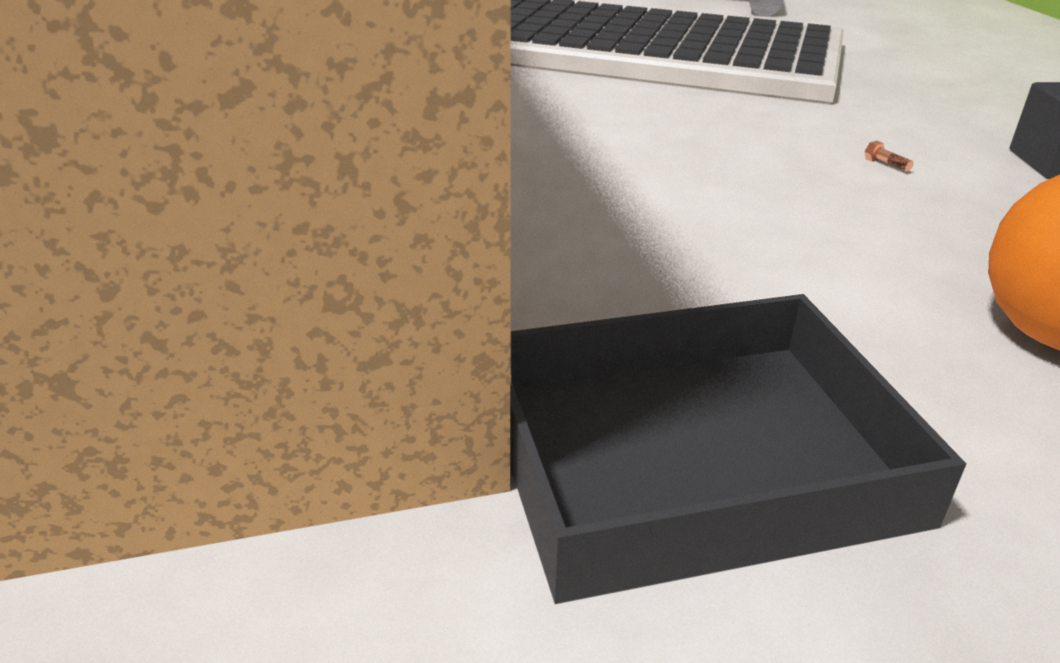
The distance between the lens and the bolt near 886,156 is 43.7 centimeters.
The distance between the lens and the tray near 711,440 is 25.9 centimeters.
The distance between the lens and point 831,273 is 34.9 centimeters.
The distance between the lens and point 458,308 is 20.5 centimeters.
